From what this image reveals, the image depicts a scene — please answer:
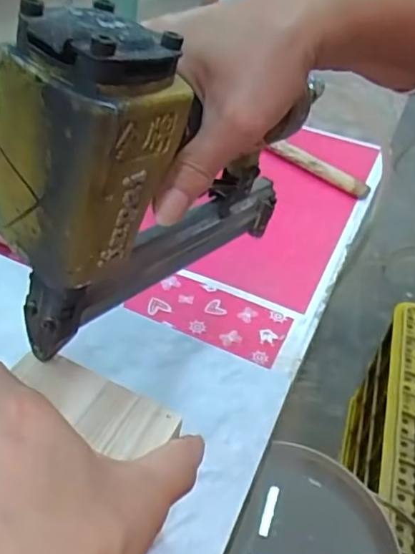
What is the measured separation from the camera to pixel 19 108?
0.647ft

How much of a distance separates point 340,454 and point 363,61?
109.4 centimetres

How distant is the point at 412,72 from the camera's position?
29.1 cm

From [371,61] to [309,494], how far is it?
0.64 meters

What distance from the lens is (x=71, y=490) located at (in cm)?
20.4

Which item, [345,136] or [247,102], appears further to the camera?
[345,136]

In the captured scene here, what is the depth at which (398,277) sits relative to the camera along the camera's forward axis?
1.74 meters

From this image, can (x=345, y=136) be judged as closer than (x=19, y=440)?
No

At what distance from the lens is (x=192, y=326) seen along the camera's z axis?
0.51 metres

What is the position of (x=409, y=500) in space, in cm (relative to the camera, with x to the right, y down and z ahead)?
(28.3, 31.3, 83.9)

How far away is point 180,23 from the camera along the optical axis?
246 mm

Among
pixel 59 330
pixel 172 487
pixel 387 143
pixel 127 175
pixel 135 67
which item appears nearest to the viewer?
pixel 135 67

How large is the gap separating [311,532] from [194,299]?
41.4cm

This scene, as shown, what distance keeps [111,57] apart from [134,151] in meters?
0.04

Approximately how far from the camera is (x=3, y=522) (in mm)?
186

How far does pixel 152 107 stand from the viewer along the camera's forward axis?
0.20 m

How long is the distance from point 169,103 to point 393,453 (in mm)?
830

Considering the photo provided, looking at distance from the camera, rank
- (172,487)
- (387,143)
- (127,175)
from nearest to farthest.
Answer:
(127,175), (172,487), (387,143)

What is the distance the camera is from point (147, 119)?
0.653ft

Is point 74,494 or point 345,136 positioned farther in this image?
point 345,136

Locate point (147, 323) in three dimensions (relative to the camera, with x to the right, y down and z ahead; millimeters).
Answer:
(-52, 39, 486)

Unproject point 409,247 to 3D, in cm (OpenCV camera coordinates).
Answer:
(64.4, -9.7, 183.8)

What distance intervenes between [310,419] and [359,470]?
26.4 cm
